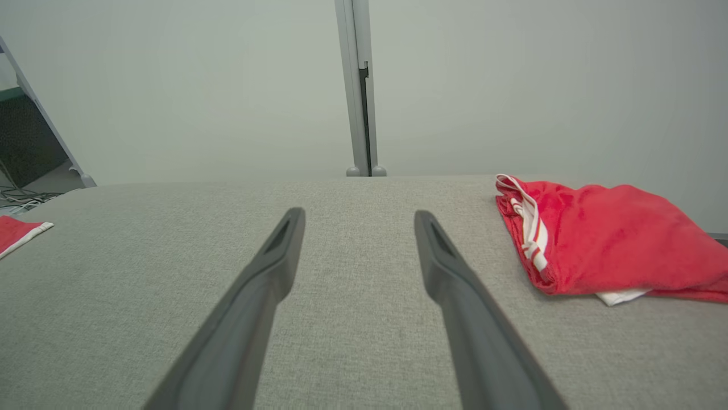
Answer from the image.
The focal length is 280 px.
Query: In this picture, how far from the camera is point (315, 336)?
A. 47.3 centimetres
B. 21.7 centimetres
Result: B. 21.7 centimetres
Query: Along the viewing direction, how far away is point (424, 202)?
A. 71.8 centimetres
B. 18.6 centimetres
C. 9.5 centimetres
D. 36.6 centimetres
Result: D. 36.6 centimetres
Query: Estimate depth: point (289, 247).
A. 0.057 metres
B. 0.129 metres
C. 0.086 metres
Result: C. 0.086 metres
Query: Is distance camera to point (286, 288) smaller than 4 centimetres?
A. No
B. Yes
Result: A. No
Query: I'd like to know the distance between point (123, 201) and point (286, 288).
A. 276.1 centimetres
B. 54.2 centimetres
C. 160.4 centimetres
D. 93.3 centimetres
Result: B. 54.2 centimetres
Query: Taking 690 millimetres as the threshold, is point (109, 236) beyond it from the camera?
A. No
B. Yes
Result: A. No
